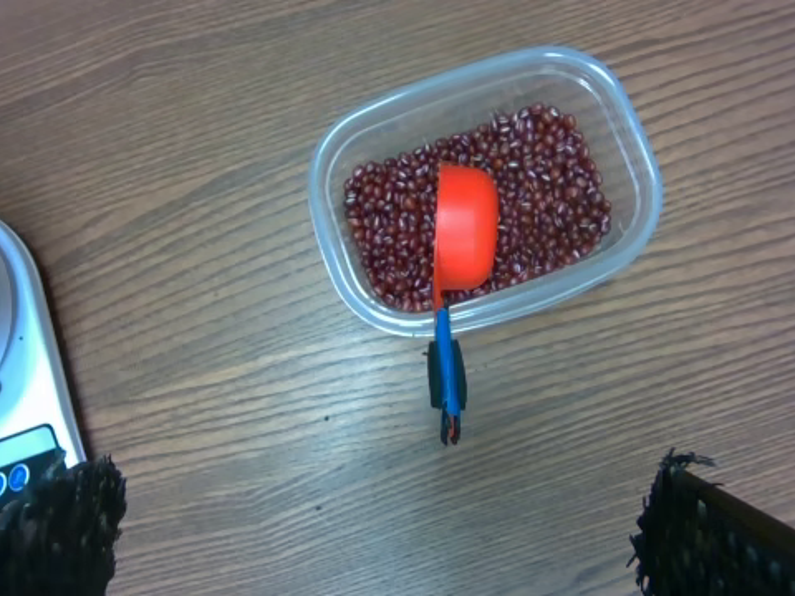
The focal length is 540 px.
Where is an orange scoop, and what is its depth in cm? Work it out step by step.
Pixel: (466, 212)
Edges: (463, 288), (469, 167)
Size in pixels = sqrt((469 - 463)^2 + (288 - 167)^2) = 121 px
True size: about 5.8 cm
Depth = focal length * true size / size in pixels = 540 * 5.8 / 121 = 25.9 cm
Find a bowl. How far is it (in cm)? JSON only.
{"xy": [436, 108], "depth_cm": 27.1}
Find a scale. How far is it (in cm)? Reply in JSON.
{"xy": [2, 436], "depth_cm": 30.6}
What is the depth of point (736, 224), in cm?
31.3
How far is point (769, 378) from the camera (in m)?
0.301
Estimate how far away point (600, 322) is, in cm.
31.2
